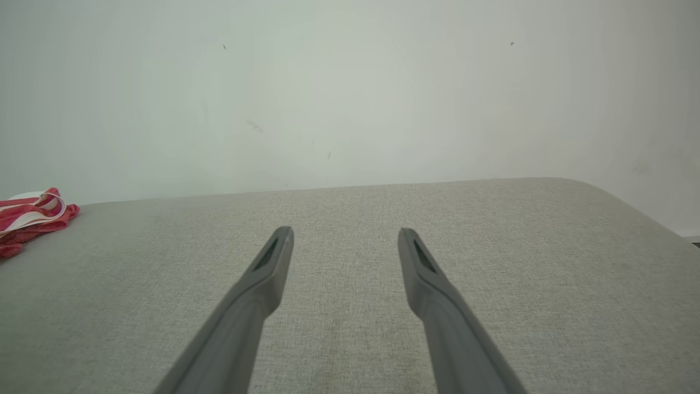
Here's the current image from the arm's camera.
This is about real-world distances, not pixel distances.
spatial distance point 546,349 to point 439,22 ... 21 inches
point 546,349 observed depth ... 7 inches
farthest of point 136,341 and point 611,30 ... Point 611,30
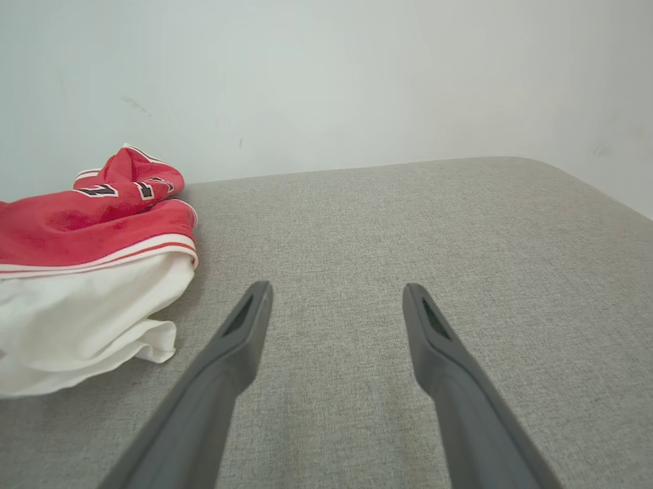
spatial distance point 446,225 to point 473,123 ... 17 inches
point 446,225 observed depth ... 11 inches
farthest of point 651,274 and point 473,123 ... Point 473,123
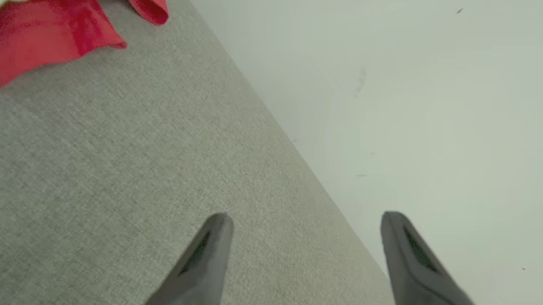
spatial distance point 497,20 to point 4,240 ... 23 inches
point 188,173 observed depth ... 9 inches
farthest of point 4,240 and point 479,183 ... Point 479,183
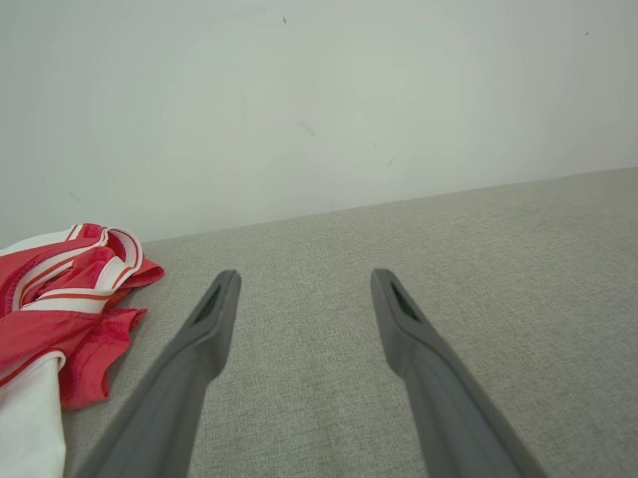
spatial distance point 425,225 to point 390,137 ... 12 inches
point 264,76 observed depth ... 20 inches
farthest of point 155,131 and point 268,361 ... Point 155,131
